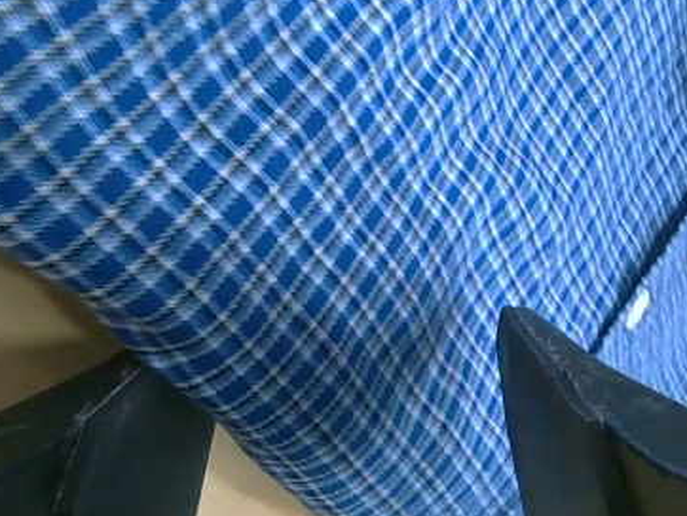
[request] How far off is the point at (560, 294) from whoever took this picture? Give it in cm. Tell me briefly.
[reply] Roughly 20.0 cm.
[request] how far apart the point at (21, 126) and the point at (312, 300)
Give it in cm. Tell me briefly.
[reply] About 5.8 cm, straight-line.
[request] The point at (441, 418) closer than the point at (133, 279)?
[reply] No.
[request] Which one's nearer, the point at (312, 300) or the point at (14, 69)? Answer in a sentence.
[reply] The point at (14, 69) sits closer.
[request] Am I right that the point at (262, 395) is closer to the camera than the point at (21, 126), or not?
[reply] No.
[request] Tell me how far it is between the point at (14, 69) and the point at (441, 418). Give it in cm. Answer in a sentence.
[reply] They're about 11.5 cm apart.
[request] How far are the point at (560, 294) and the point at (133, 279) from each other? Give it in cm. Answer in a sentence.
[reply] I get 12.6 cm.
